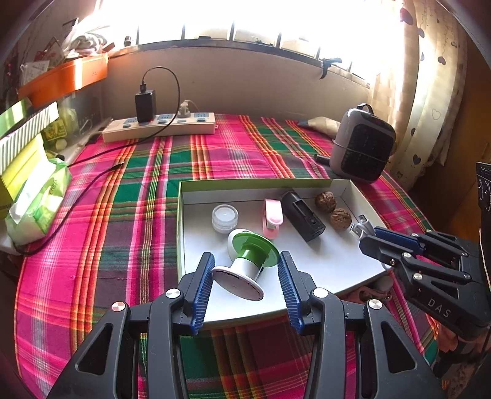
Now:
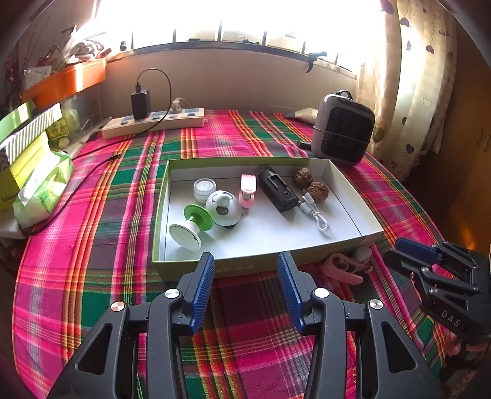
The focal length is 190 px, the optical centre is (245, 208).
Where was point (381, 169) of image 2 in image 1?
[394, 185]
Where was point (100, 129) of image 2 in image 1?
[100, 132]
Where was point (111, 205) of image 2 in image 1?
[115, 229]
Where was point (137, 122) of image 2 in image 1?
[141, 125]
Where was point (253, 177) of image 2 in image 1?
[278, 203]
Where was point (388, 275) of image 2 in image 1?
[403, 302]
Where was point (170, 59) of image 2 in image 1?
[177, 57]
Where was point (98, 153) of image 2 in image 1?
[98, 159]
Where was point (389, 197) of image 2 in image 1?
[403, 218]
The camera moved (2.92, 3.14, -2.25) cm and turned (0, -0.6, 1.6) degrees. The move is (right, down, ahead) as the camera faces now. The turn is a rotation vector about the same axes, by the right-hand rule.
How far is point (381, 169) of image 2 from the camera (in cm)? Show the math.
Match in image 1: (394, 185)
Lens distortion: too large to triangulate
Depth by eye ≈ 38.2 cm
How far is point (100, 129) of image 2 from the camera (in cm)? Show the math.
Match in image 1: (100, 132)
Lens distortion: too large to triangulate
Depth by eye ≈ 36.6 cm
